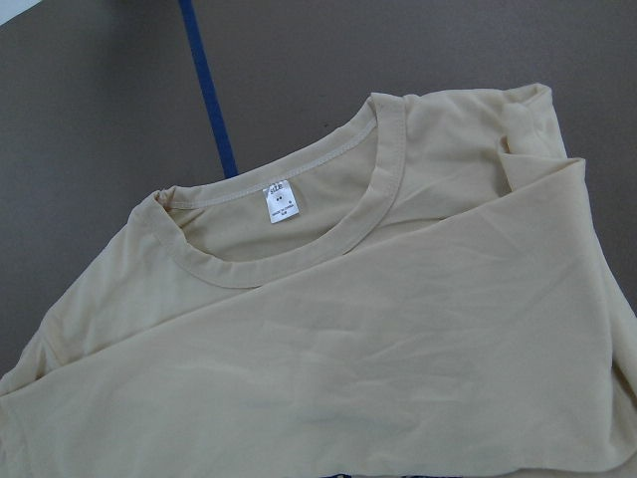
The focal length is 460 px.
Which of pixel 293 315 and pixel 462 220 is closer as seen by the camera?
pixel 462 220

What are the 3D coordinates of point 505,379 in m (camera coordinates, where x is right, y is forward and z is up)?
(0.101, 0.250, -0.077)

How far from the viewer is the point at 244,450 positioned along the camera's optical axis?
28.9 cm

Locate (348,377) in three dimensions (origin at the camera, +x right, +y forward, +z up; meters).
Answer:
(0.018, 0.278, -0.085)

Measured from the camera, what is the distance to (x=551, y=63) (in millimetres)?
270

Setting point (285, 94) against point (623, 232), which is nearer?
point (623, 232)

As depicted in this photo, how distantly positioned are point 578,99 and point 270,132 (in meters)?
0.192

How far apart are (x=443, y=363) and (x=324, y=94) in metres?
0.189

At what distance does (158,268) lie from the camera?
1.078 feet

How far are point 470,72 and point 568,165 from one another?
89mm

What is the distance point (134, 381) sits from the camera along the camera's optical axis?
0.320 meters

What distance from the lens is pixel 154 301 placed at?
1.076ft

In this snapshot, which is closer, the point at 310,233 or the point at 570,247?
the point at 570,247

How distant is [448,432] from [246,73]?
0.270 meters

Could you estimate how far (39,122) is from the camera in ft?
1.270

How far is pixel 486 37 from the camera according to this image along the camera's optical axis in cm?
28.4

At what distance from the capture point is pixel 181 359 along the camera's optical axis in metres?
0.312

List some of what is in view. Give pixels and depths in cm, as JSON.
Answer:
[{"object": "collar", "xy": [298, 265], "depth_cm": 30.0}]
